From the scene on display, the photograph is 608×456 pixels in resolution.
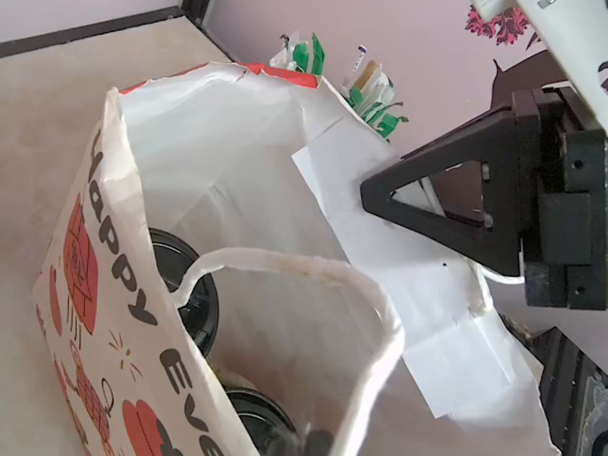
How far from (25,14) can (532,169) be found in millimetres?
624

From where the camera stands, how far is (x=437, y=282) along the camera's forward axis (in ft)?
0.817

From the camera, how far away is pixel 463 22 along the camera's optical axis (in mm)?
593

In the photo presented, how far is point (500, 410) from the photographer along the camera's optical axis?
24.3 centimetres

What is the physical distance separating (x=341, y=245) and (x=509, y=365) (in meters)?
0.098

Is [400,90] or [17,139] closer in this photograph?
[17,139]

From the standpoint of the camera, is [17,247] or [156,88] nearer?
[156,88]

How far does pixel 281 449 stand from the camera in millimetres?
89

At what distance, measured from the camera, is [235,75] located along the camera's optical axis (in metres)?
0.218

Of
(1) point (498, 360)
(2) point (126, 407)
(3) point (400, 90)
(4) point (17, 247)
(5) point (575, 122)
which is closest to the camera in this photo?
(5) point (575, 122)

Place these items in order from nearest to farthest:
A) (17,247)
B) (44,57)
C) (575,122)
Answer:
(575,122)
(17,247)
(44,57)

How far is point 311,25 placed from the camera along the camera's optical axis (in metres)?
0.708

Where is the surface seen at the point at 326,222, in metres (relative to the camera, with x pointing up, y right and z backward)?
(0.004, 0.012, -0.263)

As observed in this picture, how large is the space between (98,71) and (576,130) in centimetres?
56.1

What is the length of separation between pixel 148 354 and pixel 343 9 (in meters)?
0.606

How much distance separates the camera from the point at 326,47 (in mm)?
712

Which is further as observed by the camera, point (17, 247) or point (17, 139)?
point (17, 139)

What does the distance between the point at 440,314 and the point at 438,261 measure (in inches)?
0.97

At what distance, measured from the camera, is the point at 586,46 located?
0.179m

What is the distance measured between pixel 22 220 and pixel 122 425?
0.299 metres

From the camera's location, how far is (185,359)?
161 millimetres

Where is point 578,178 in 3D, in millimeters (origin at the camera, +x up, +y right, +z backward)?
(17, 95, -170)

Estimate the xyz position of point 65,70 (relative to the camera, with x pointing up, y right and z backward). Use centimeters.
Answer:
(17.8, -28.6, -56.7)
